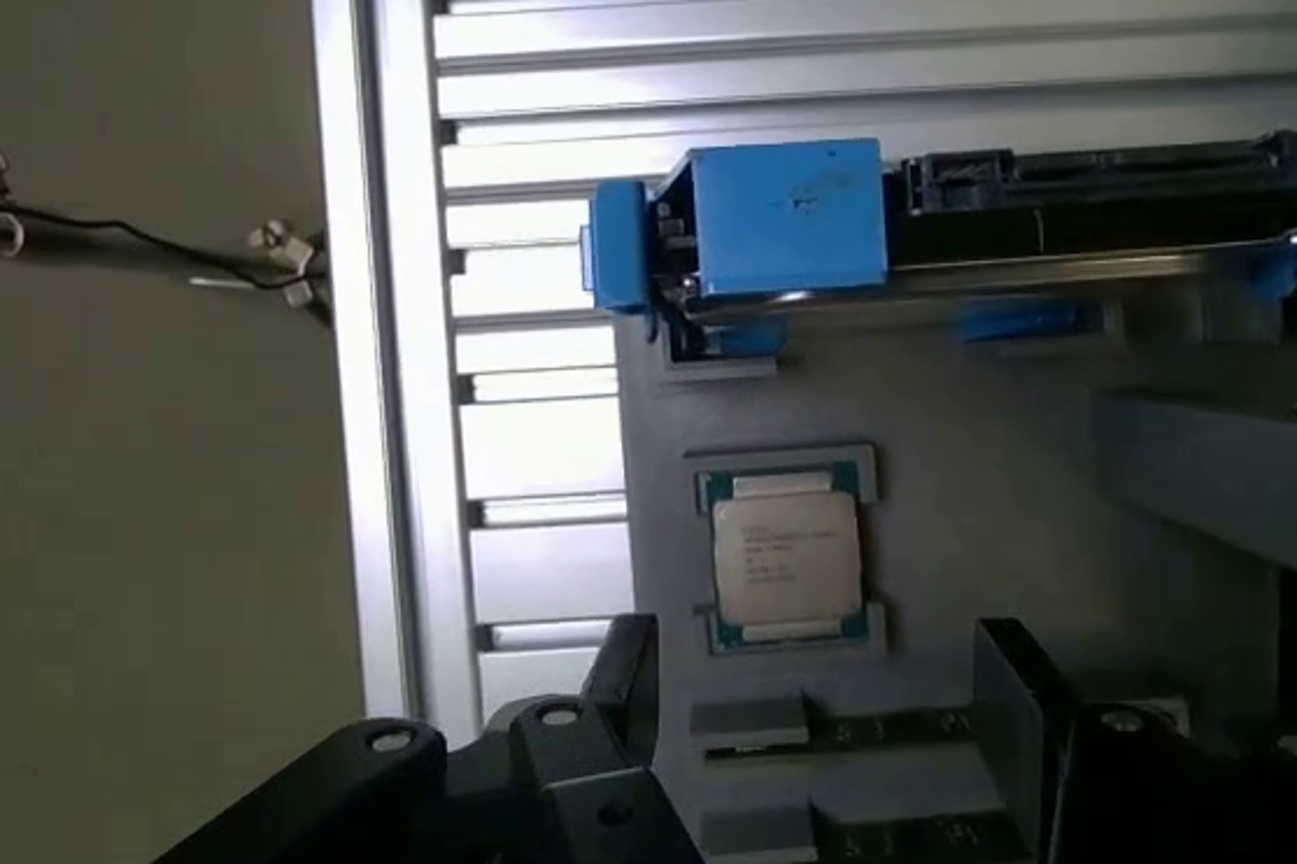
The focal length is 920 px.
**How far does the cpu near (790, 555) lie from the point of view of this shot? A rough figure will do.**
26 centimeters

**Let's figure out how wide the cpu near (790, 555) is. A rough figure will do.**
4 centimeters

